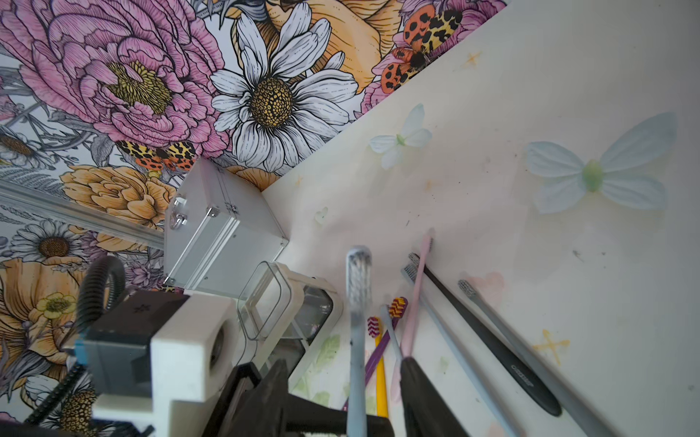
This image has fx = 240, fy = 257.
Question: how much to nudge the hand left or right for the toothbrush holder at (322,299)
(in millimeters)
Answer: 33 millimeters left

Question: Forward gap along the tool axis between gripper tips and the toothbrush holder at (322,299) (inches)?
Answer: ~8.3 inches

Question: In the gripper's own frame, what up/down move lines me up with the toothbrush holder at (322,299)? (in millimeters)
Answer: 155 millimeters down

